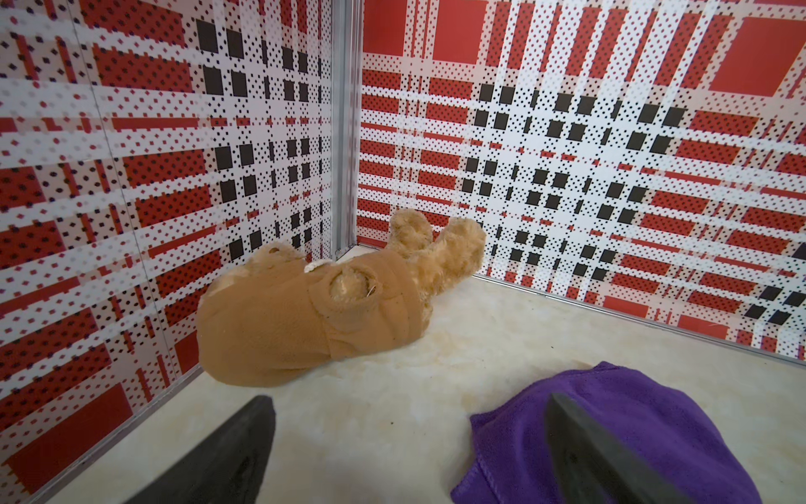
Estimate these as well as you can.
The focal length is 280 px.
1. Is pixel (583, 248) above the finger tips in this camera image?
Yes.
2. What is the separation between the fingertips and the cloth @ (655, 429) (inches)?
approx 8.2in
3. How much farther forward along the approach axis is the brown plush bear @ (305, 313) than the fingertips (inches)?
Estimated 5.1in.
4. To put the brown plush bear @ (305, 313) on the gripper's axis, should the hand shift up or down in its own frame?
It's down.
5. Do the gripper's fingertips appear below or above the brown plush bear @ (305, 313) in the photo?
In the photo, the gripper's fingertips are below the brown plush bear @ (305, 313).
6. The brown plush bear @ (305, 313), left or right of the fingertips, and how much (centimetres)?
8.4cm left or so.
